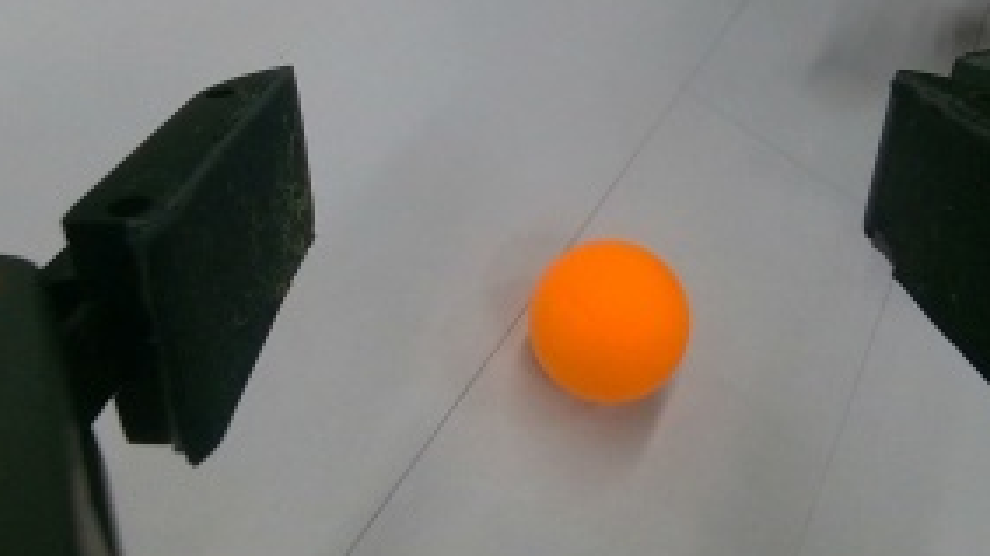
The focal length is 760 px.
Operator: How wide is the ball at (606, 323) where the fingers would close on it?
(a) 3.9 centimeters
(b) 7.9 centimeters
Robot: a
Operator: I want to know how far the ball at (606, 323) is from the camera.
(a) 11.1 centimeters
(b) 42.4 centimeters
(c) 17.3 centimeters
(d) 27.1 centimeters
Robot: c
